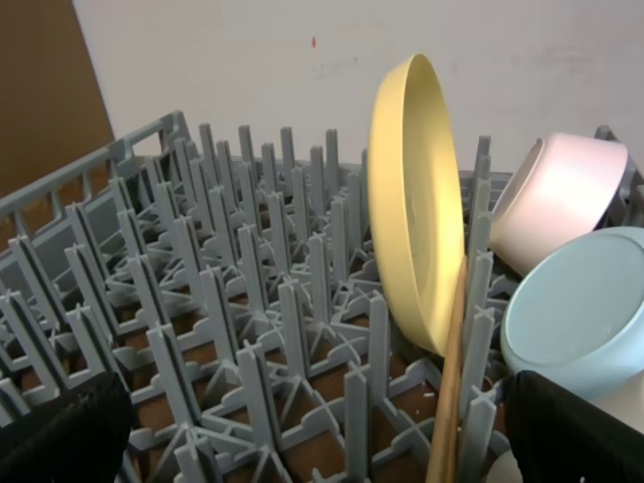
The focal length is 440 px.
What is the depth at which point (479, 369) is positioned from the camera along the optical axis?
0.800 feet

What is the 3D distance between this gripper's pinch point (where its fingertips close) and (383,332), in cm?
15.9

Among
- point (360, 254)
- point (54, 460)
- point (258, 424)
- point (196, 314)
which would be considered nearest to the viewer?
point (54, 460)

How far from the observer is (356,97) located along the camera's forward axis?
0.589 meters

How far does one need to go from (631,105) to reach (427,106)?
1.219 ft

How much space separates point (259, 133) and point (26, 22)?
32.7 cm

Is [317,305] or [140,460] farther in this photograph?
[317,305]

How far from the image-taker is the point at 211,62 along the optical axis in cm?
60.8

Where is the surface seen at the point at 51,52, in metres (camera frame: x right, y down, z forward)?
(-0.369, -0.257, 0.580)

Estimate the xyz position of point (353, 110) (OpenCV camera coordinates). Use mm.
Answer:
(43, -180, 600)

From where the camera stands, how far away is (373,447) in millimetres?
257

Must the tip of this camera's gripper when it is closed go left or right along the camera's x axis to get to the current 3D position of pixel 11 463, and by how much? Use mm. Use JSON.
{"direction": "left", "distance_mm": 40}

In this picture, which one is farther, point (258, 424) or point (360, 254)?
point (360, 254)

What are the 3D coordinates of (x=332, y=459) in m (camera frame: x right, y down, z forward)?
(0.006, 0.128, 0.255)

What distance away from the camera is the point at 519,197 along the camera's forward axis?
12.44 inches

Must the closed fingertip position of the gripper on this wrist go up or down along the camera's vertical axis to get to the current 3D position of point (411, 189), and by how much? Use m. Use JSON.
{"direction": "up", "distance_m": 0.071}

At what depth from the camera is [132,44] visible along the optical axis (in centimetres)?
62.1

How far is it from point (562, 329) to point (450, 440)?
81 mm

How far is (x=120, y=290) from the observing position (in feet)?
1.282

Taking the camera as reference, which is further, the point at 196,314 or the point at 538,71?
the point at 538,71

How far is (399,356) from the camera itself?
31.2cm

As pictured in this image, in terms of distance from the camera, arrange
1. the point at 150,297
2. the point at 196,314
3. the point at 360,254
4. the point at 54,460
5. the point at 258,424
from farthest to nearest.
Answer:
1. the point at 360,254
2. the point at 196,314
3. the point at 150,297
4. the point at 258,424
5. the point at 54,460

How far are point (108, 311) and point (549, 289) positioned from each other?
318 millimetres

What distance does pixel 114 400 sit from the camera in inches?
3.48

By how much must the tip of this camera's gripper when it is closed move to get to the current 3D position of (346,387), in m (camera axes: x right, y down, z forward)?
(0.015, 0.034, 0.107)

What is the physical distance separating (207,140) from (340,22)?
22.4cm

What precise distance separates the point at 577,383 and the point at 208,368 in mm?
230
